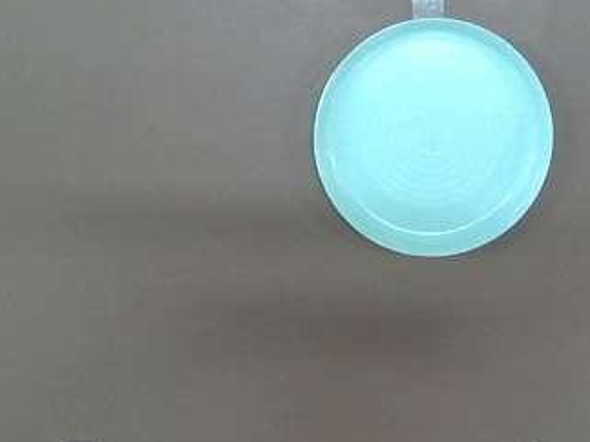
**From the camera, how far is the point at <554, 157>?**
21.5 inches.

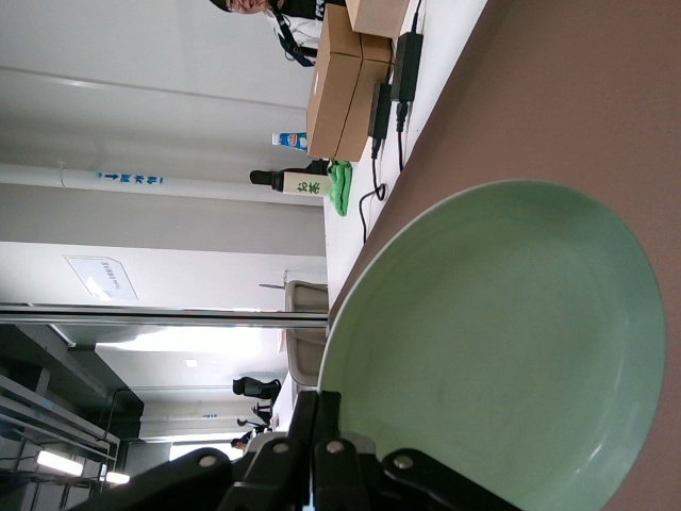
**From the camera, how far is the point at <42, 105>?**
93.7 inches.

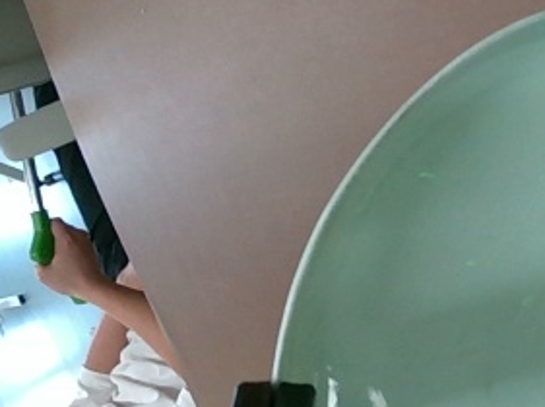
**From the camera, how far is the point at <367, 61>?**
18.3 inches.

